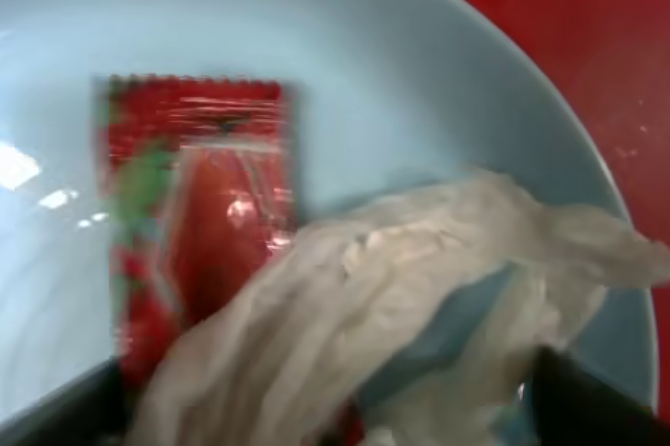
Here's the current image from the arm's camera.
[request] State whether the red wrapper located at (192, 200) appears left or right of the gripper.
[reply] left
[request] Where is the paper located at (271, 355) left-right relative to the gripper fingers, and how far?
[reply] left by 1.2 centimeters
